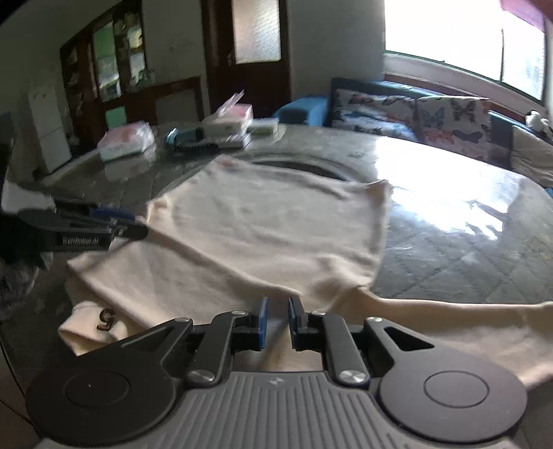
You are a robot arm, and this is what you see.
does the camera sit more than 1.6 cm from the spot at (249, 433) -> yes
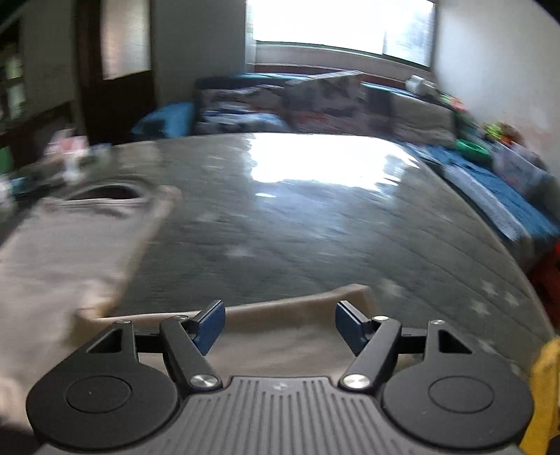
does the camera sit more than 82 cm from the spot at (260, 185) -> no
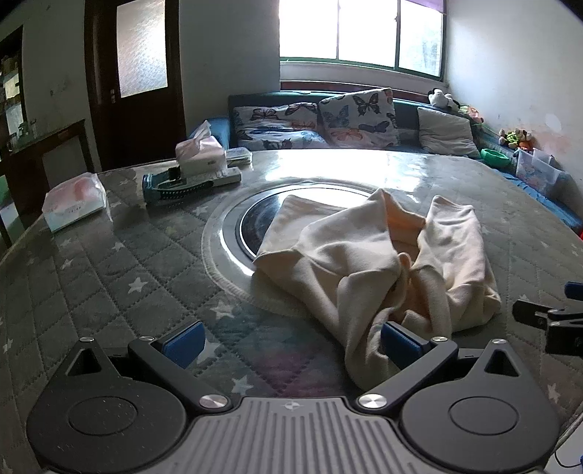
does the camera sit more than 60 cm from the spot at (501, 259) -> no
